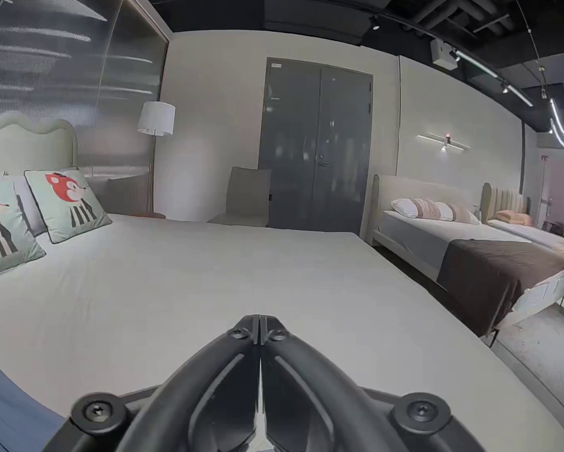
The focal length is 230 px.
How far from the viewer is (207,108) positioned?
8.274ft

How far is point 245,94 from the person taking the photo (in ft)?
8.32

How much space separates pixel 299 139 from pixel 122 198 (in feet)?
7.12

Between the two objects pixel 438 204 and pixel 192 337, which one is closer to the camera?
pixel 192 337

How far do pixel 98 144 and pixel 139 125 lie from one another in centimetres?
47.2

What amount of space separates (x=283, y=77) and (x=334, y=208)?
181.8 centimetres

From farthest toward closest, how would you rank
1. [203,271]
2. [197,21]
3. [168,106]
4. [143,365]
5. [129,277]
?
[197,21]
[168,106]
[203,271]
[129,277]
[143,365]

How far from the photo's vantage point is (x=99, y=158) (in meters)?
1.54

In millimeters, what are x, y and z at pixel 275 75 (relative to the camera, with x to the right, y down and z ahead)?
(-51, -1880, 2511)

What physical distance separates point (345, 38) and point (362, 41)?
33.9cm

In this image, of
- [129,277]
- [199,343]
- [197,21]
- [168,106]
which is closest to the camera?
[199,343]

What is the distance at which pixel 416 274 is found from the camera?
1.95 m

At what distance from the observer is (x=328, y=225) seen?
3.04 metres

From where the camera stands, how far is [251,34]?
91.71 inches

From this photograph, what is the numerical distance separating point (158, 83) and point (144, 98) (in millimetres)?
431

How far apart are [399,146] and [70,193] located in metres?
3.48

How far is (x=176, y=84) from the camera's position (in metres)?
2.40

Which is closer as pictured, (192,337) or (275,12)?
(192,337)

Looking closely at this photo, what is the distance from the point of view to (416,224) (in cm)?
208.4

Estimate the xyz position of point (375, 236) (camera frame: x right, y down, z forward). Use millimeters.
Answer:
(1215, 141, 2872)

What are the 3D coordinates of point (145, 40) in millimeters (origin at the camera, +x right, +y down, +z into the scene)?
(-1519, -2118, 1742)

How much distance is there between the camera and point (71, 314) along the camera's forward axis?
1.170ft

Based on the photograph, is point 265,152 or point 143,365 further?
point 265,152
